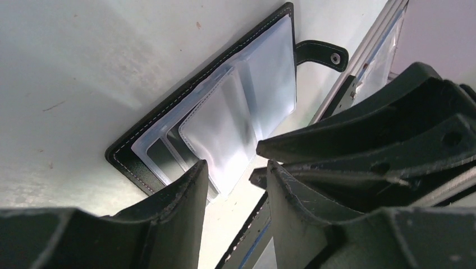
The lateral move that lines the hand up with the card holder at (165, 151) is 4.0 cm to the left.
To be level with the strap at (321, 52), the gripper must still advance 10.7 cm.
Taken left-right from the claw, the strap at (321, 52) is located 7.3 cm to the right.
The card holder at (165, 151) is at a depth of 13.7 cm.
